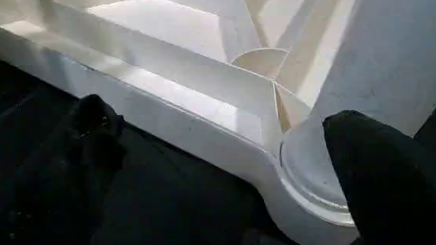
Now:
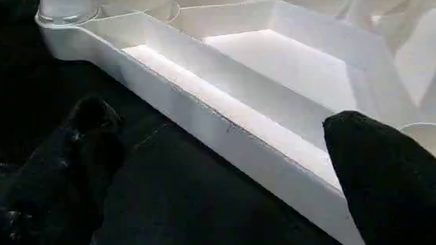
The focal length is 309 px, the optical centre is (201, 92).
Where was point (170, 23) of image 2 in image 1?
out of view
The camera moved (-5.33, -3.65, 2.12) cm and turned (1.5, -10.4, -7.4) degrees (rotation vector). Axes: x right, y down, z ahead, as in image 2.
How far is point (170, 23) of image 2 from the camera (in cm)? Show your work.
Same point in image 1: out of view, so can't triangulate
Depth ≈ 30.3 cm
